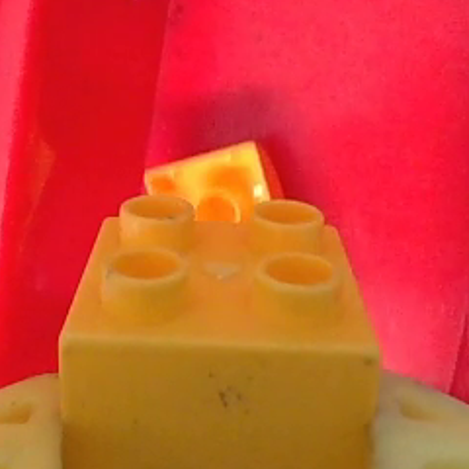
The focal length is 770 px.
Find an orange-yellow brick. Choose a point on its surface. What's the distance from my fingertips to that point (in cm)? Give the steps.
Where the fingertips would meet: at (214, 417), depth: about 9.4 cm
Orange-yellow brick: at (221, 358), depth: about 7.3 cm
Forward = object depth - fingertip depth = 7.3 - 9.4 = -2.1 cm
Right of the fingertips: about 0.0 cm
Down from the fingertips: about -1.3 cm
Straight-line distance = sqrt(forward^2 + right^2 + down^2) = sqrt((-2.1)^2 + 0.0^2 + (-1.3)^2) = 2.5 cm
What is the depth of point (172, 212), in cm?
9.8
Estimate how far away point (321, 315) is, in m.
0.076
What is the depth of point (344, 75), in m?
0.212
